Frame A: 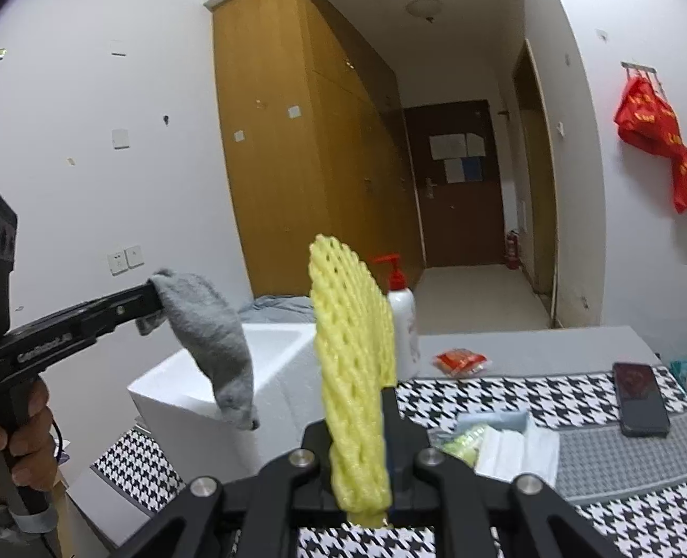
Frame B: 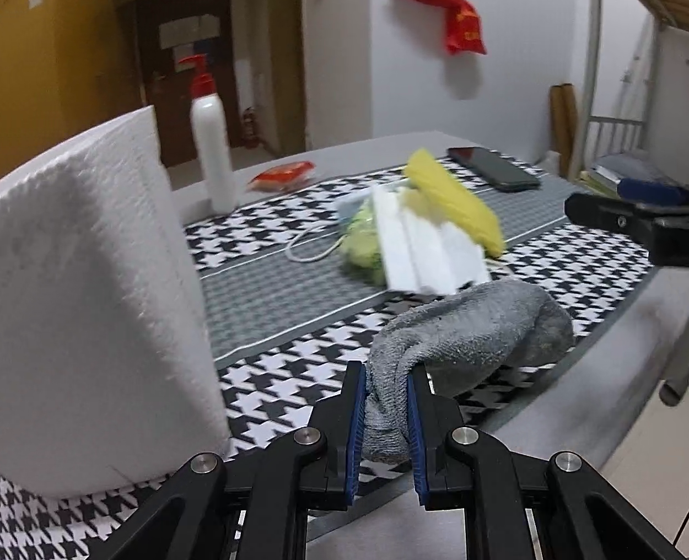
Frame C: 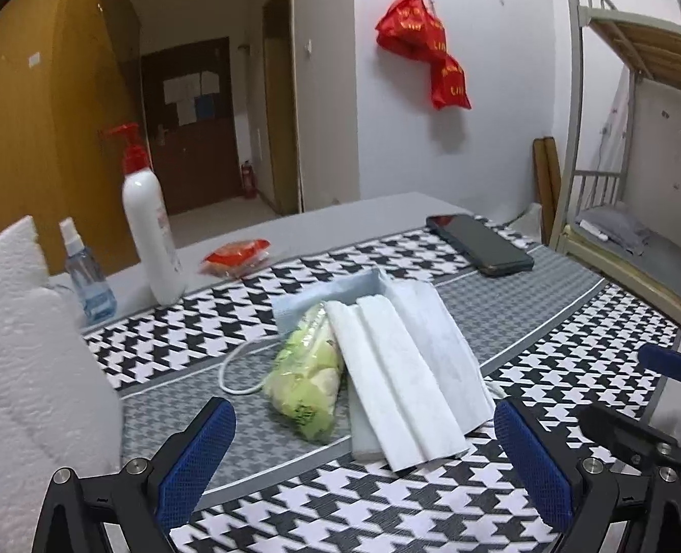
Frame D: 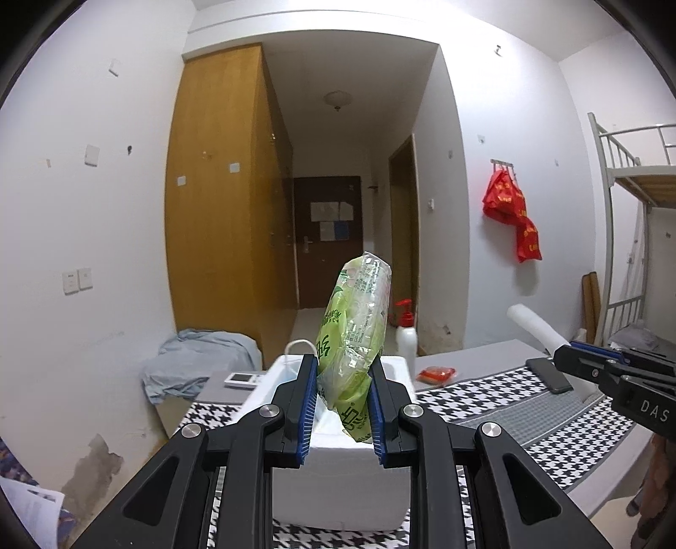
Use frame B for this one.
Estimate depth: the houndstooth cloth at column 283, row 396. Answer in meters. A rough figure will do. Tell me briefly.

About 0.20 meters.

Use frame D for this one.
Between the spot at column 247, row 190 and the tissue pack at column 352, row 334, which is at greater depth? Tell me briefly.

Probably the spot at column 247, row 190.

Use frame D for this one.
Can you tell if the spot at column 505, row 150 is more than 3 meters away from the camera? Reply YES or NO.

NO

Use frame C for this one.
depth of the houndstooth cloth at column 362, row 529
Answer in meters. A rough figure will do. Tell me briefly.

About 0.12 meters from the camera.

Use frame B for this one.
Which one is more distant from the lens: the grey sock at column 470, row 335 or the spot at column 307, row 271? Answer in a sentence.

The spot at column 307, row 271 is more distant.

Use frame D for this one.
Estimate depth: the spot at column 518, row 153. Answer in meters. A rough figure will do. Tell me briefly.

Somewhere near 1.30 meters.

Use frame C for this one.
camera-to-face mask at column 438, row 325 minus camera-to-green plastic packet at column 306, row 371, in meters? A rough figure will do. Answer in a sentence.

That's about 0.03 meters.

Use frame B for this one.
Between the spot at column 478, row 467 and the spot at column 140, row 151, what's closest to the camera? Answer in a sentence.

The spot at column 478, row 467 is closer to the camera.

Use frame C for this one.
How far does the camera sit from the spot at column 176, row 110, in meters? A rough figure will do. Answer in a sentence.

That's 2.88 meters.

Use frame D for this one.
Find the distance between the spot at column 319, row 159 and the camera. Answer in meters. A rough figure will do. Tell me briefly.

Somewhere near 3.69 meters.

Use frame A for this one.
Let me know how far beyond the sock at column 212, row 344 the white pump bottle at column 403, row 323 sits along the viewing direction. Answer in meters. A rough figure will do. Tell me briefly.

Just about 0.28 meters.

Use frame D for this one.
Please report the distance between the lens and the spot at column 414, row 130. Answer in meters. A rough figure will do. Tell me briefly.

1.97 meters from the camera.

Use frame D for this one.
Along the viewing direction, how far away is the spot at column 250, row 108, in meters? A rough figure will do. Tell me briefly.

Roughly 1.23 meters from the viewpoint.

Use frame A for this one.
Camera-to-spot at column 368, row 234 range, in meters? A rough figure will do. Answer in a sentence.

The spot at column 368, row 234 sits about 2.11 meters away.

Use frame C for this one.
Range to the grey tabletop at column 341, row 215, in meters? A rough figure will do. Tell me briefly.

Somewhere near 0.50 meters.

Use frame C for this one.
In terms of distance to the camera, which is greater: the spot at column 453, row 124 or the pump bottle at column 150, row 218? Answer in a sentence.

It's the spot at column 453, row 124.

